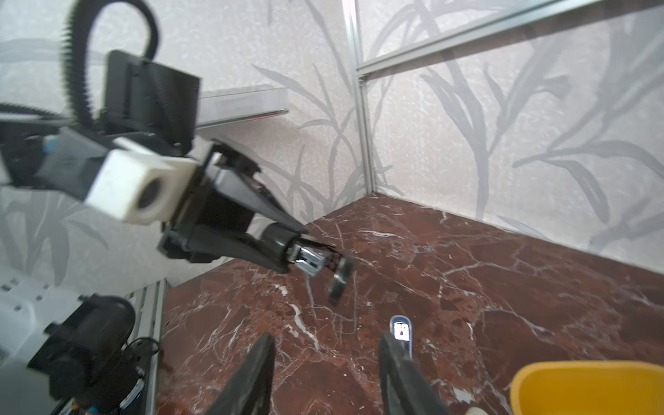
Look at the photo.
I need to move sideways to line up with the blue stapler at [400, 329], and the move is 10.7 centimetres to the right.
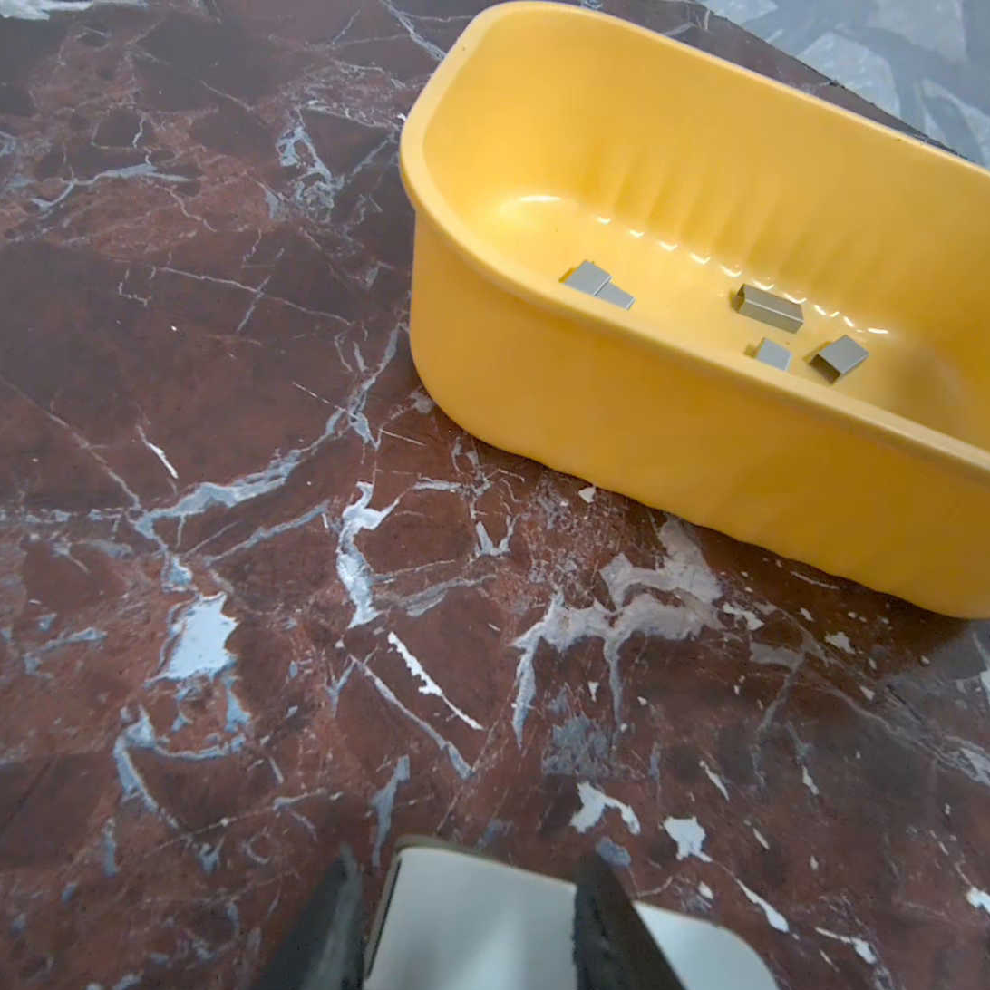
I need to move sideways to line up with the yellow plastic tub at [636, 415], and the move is 4.6 centimetres to the right.
